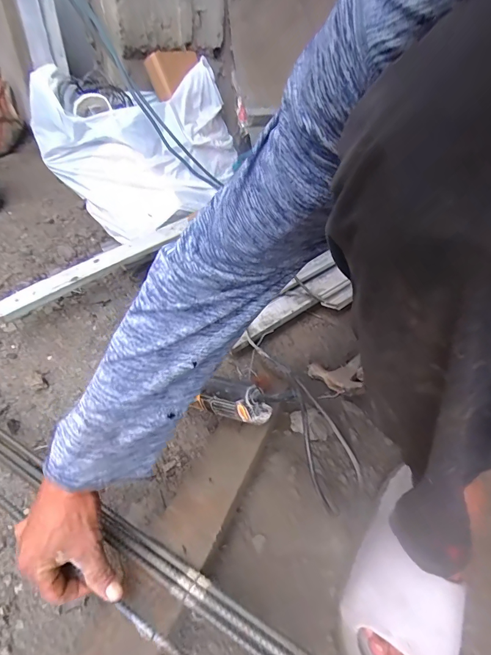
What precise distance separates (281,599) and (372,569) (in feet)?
0.375

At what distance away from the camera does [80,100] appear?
776 millimetres

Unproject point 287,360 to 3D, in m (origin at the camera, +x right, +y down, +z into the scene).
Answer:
(0.084, 0.065, 0.750)

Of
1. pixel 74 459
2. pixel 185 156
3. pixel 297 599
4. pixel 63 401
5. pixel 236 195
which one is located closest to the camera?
pixel 236 195

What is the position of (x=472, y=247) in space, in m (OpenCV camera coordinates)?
(0.071, -0.025, 0.118)

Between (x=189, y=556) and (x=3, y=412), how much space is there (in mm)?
432

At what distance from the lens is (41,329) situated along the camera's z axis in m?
0.813

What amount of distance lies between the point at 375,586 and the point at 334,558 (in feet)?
0.203

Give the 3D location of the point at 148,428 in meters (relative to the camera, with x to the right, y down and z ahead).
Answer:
(-0.096, 0.100, 0.373)

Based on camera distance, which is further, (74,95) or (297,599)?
(74,95)

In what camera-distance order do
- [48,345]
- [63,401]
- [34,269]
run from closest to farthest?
1. [63,401]
2. [48,345]
3. [34,269]

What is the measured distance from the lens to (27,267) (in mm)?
963

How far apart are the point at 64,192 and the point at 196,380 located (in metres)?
1.089

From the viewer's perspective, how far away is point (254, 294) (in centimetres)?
35.1

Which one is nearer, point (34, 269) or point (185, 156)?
point (185, 156)

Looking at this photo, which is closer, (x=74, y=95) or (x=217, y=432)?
(x=217, y=432)

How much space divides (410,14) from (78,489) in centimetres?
41.5

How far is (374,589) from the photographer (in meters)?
0.426

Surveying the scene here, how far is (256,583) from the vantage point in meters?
0.460

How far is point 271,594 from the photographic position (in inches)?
17.83

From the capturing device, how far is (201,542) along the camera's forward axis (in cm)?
44.4

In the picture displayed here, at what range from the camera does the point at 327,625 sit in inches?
16.82

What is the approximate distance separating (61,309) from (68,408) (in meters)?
0.288
